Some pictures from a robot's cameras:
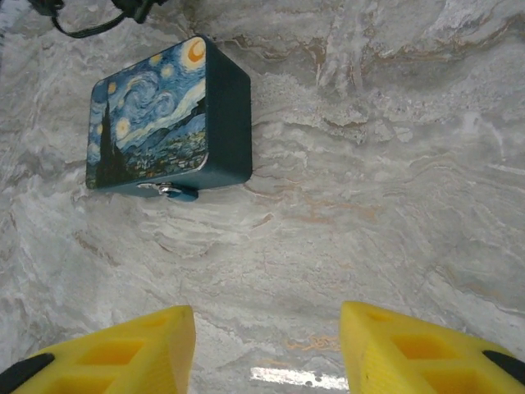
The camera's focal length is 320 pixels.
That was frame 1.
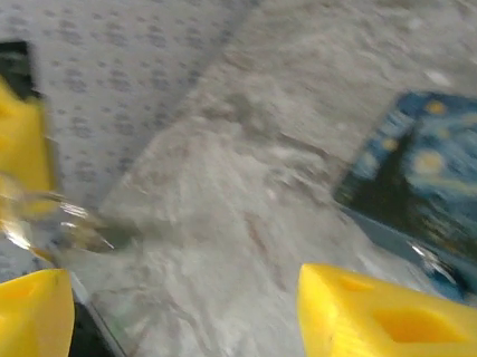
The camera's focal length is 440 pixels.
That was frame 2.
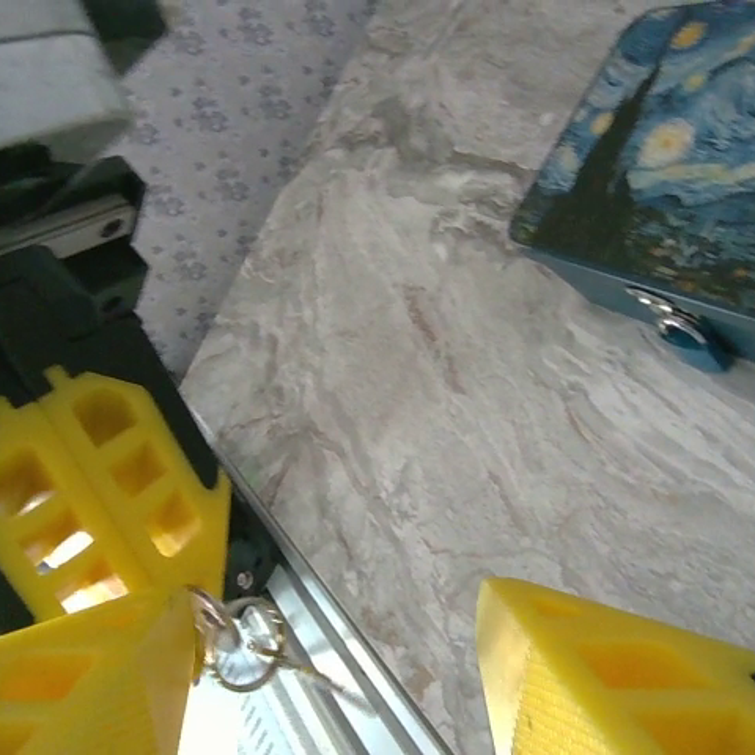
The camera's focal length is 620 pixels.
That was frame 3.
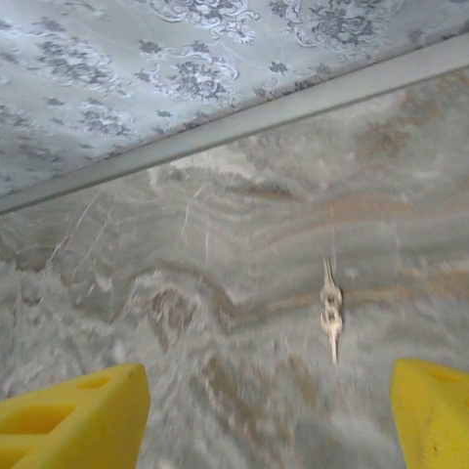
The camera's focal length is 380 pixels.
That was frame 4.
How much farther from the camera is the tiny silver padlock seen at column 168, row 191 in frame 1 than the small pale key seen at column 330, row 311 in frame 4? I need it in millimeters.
104 mm.

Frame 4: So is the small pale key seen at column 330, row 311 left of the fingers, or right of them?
Right.

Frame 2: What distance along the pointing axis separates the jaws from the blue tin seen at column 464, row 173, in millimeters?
Roughly 195 mm.

